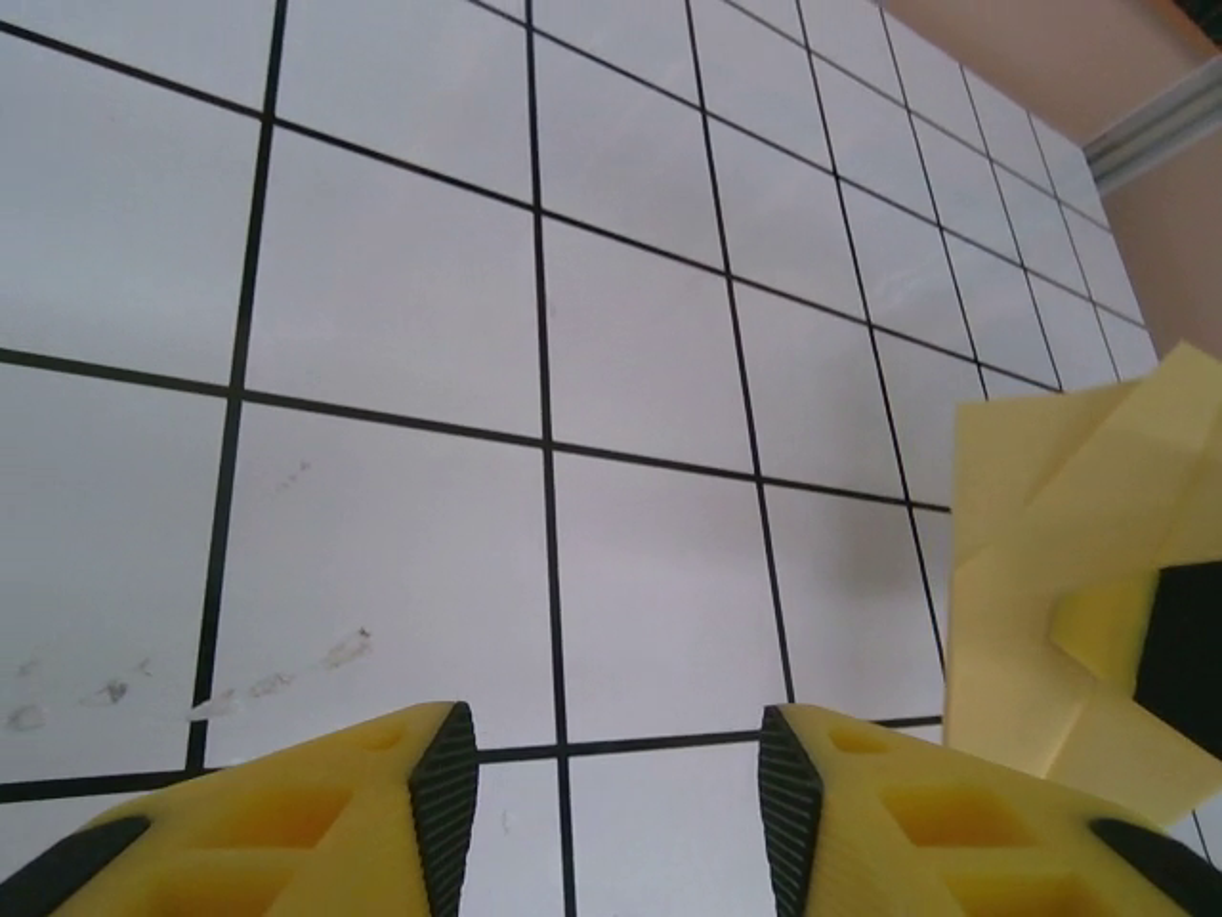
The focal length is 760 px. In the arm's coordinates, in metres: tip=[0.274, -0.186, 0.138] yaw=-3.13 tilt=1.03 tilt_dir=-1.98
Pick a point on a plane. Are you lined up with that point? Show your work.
Plane: pixel (1060, 574)
Going straight down, the gripper lands at: (331, 775)
Offset right in the picture ≈ 0.183 m
Offset up in the picture ≈ 0.059 m
Picture right, in the arm's axes = (cos(yaw), sin(yaw)) = (cos(-3.13), sin(-3.13)) = (-1.000, -0.012)
Picture up, in the arm's axes = (-sin(yaw), cos(yaw)) = (0.012, -1.000)
Move = offset right × picture right + offset up × picture up = 0.183 × (-1.000, -0.012) + 0.059 × (0.012, -1.000) = (-0.182, -0.061) m
Goal = tip + move = (0.274, -0.186) + (-0.182, -0.061) = (0.092, -0.247) m
Length of the move = √((-0.182)² + (-0.061)²) = 0.192 m
Lined up (within 0.02 m)? 0.192 ≥ 0.02, so no
